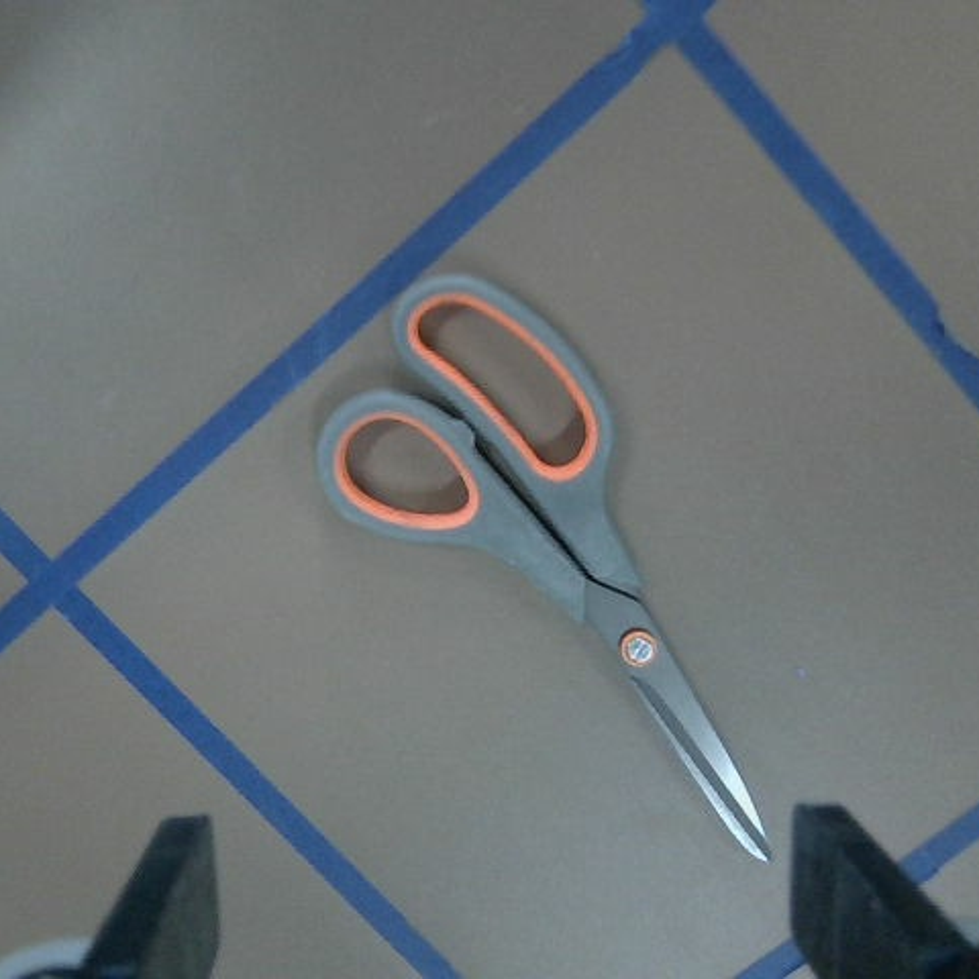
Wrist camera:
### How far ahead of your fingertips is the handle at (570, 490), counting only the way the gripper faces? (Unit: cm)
11.6 centimeters.

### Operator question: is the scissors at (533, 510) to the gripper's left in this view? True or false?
False.

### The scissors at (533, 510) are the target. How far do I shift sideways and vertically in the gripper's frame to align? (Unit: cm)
1.8 centimeters to the right; 4.0 centimeters up.

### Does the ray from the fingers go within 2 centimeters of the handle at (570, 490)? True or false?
False.

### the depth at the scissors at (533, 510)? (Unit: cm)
28.1 centimeters.

